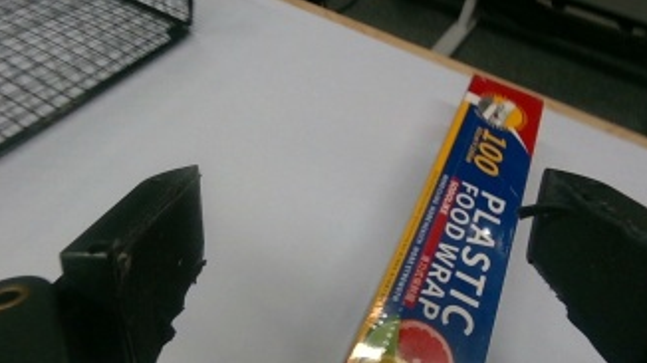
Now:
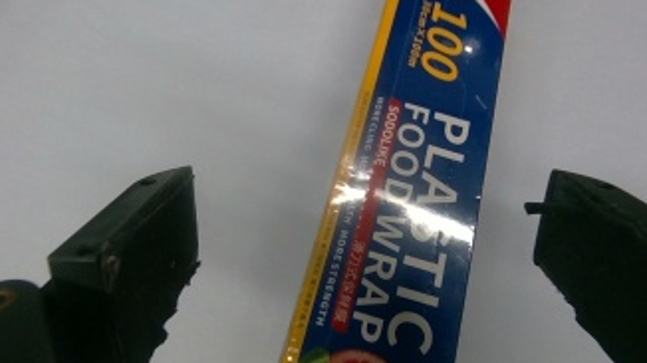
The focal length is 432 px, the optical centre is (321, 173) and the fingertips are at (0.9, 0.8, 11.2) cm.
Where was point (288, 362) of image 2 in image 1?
[371, 317]
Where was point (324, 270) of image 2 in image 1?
[400, 268]
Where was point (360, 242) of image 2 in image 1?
[426, 256]
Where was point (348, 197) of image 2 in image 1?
[420, 228]
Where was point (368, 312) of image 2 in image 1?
[429, 299]
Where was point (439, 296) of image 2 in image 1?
[479, 301]
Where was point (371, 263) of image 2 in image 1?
[433, 270]
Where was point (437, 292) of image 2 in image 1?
[478, 298]
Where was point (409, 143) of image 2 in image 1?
[463, 205]
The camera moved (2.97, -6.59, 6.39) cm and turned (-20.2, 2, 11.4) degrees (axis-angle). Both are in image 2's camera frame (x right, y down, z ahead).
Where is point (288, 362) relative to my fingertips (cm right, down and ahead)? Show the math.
In image 1: (371, 317)
Lens distortion: small
Corrected for the turn = (371, 317) rotated by (20.2, -2, -11.4) degrees = (365, 150)
Disparity in y = 150 - 362 = -212 px
Pixels from centre = 150 - 173 = -23 px
Depth = (focal length · move down - pixels from centre · move ahead) / disparity = (432 · (-6.59) - (-23) · 6.39) / (-212) = (-2846.88 - (-146.97)) / (-212) = -2699.91 / (-212) = 12.7 cm
Right of the camera = (x - centre x) · depth / focal length = (288 - 321) · 12.7 / 432 = -1.0 cm
Down from the camera = (y - centre y) · depth / focal length = (362 - 173) · 12.7 / 432 = 5.6 cm
From the fingertips = (right, down, depth) - fingertips = (-1.0, 5.6, 12.7) - (0.9, 0.8, 11.2) = (-1.9, 4.8, 1.5) cm
Between the fingers? no
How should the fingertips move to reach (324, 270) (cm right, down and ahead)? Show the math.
In image 1: (400, 268)
Lens distortion: small
Corrected for the turn = (400, 268) rotated by (20.2, -2, -11.4) degrees = (386, 99)
Disparity in y = 99 - 270 = -171 px
Pixels from centre = 99 - 173 = -74 px
Depth = (focal length · move down - pixels from centre · move ahead) / disparity = (432 · (-6.59) - (-74) · 6.39) / (-171) = (-2846.88 - (-472.86)) / (-171) = -2374.02 / (-171) = 13.9 cm
Right of the camera = (x - centre x) · depth / focal length = (324 - 321) · 13.9 / 432 = 0.1 cm
Down from the camera = (y - centre y) · depth / focal length = (270 - 173) · 13.9 / 432 = 3.1 cm
From the fingertips = (right, down, depth) - fingertips = (0.1, 3.1, 13.9) - (0.9, 0.8, 11.2) = (-0.8, 2.3, 2.7) cm
Between the fingers? no
